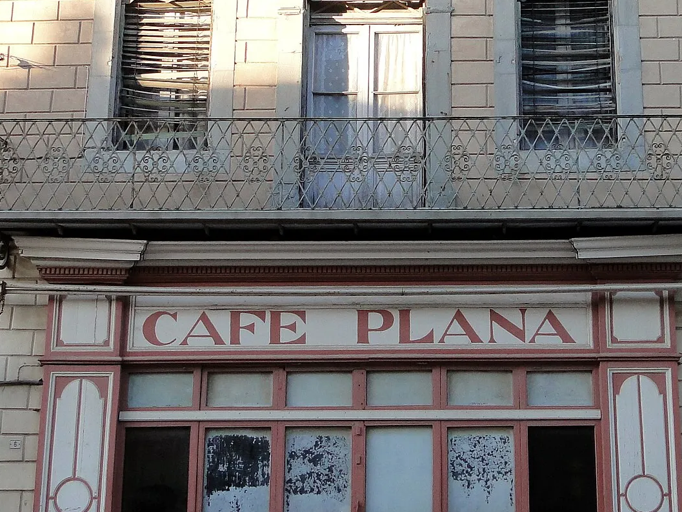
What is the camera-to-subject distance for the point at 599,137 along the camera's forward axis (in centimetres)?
964

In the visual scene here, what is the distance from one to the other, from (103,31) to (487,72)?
142 inches

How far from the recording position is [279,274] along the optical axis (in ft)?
30.4

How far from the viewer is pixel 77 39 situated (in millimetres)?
10210

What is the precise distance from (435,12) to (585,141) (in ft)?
6.04

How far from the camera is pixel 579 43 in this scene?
995 centimetres

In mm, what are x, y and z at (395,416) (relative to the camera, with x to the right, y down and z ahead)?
(460, 1356, 9028)

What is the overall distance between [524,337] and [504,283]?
494 millimetres

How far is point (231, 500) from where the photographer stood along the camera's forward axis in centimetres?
909

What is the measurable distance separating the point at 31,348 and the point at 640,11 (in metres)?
6.23

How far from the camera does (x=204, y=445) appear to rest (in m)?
9.16

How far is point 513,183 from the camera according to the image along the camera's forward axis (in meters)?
9.30

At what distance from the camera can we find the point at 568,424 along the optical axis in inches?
349

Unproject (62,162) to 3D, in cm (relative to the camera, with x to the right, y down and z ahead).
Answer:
(-247, -84, 980)

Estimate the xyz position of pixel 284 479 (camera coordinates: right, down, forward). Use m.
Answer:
(-0.47, 1.88, 9.07)

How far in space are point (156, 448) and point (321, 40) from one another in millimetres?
4071

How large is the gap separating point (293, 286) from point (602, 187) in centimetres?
284

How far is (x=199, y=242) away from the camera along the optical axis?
925cm
